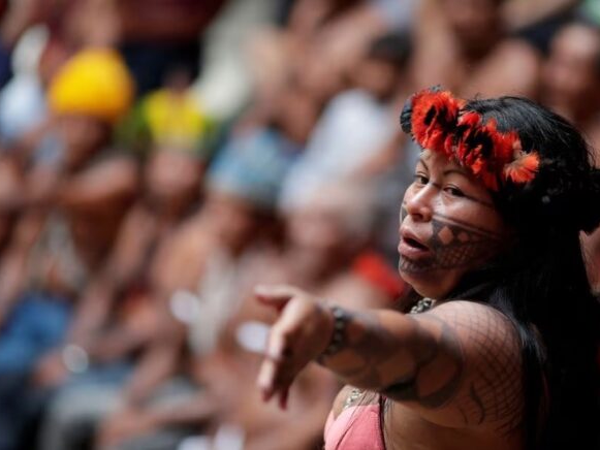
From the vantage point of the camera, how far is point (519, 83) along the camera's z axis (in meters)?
8.78

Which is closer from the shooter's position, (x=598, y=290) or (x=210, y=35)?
(x=598, y=290)

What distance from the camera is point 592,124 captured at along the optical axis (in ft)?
28.5

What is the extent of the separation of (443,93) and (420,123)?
0.08 metres

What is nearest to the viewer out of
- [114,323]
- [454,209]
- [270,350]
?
[270,350]

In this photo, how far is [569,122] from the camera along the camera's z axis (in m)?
4.44

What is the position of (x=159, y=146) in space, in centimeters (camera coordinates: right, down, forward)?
(-63, -35, 1130)

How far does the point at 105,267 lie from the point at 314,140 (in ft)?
4.62

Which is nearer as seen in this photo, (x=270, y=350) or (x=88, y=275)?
(x=270, y=350)

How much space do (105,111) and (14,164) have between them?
51.6 inches

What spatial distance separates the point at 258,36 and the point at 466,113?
26.3 feet

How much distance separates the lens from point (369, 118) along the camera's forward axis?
32.5 feet

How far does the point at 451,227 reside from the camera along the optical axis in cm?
418

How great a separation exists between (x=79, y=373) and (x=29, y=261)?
1.50 meters

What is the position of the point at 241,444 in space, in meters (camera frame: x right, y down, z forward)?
(-0.20, 0.74, 8.48)

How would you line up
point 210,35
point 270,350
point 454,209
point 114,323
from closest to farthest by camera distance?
point 270,350
point 454,209
point 114,323
point 210,35

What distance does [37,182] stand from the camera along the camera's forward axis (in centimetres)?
1241

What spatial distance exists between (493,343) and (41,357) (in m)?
7.29

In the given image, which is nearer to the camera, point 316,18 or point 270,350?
point 270,350

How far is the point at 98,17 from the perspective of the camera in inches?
520

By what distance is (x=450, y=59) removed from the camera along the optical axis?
9261mm

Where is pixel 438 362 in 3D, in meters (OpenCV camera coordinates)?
(0.20, 0.20, 3.67)

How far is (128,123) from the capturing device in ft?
38.8
